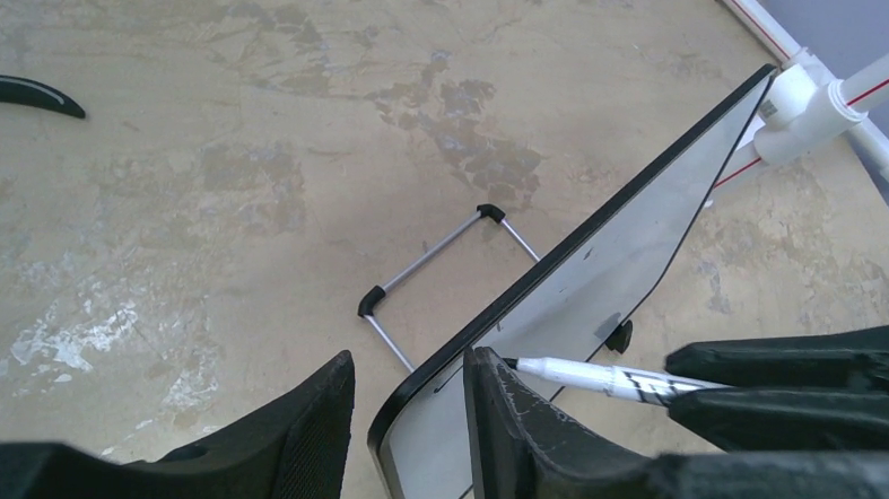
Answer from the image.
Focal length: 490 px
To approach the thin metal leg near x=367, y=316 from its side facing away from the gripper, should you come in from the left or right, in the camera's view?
Left
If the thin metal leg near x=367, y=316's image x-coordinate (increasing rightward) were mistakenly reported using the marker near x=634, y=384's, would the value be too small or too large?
Too large
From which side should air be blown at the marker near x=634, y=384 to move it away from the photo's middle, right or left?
Left
